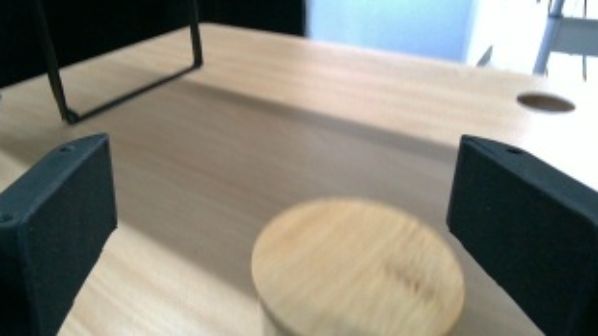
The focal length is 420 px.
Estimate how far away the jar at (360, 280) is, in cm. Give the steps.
Actual span: about 6.5 cm
Opposite edges: (252, 280), (462, 280)
Span in the image = 462 - 252 = 210 px
Distance = focal length * actual span / span in the image = 420 * 6.5 / 210 = 13.0 cm
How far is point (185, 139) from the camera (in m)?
0.388
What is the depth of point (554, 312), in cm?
7.0
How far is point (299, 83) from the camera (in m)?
0.493
